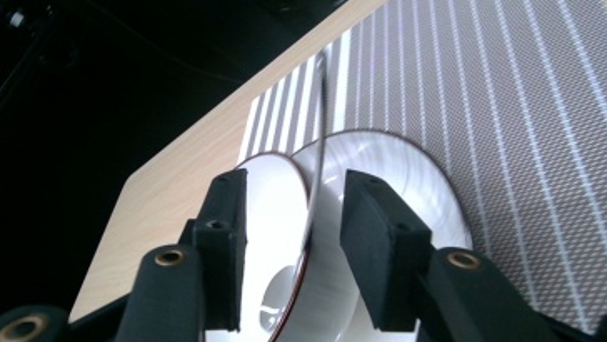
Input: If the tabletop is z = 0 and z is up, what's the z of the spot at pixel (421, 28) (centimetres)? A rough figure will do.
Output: Approximately 0 cm.
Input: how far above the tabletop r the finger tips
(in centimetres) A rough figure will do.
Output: Approximately 10 cm.
